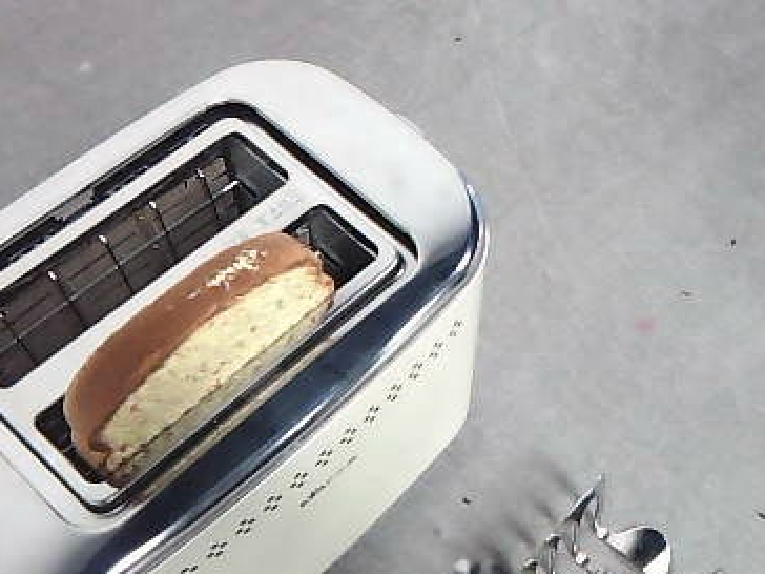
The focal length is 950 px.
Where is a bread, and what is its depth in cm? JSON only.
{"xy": [230, 318], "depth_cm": 31.5}
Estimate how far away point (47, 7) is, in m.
0.656
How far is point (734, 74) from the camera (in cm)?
67.5
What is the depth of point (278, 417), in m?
0.345
